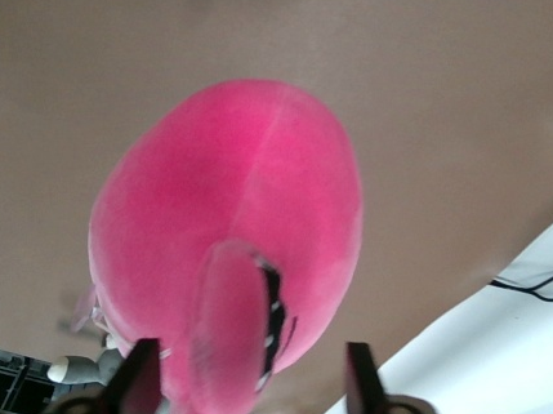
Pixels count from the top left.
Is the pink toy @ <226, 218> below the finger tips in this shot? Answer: No
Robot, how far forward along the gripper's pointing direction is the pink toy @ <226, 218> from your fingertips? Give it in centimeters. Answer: 3.2 centimeters
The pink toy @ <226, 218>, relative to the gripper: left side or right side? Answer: Left
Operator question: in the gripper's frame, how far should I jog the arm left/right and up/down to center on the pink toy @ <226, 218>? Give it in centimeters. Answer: Left: 1.2 centimeters; up: 5.2 centimeters
